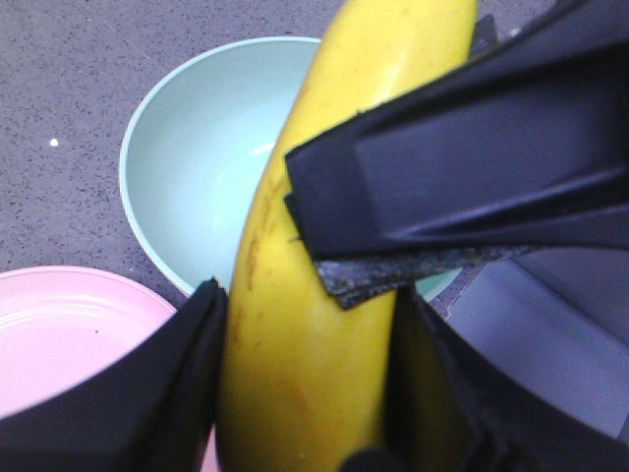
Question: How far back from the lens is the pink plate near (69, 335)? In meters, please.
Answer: 0.285m.

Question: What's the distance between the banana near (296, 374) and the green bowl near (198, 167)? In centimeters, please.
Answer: 24.4cm.

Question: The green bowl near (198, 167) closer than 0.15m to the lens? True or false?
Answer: False.

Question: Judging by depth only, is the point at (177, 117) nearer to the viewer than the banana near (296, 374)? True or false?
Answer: False.

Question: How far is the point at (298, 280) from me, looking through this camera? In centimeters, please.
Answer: 9.7cm.

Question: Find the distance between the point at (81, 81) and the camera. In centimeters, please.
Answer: 40.1cm.

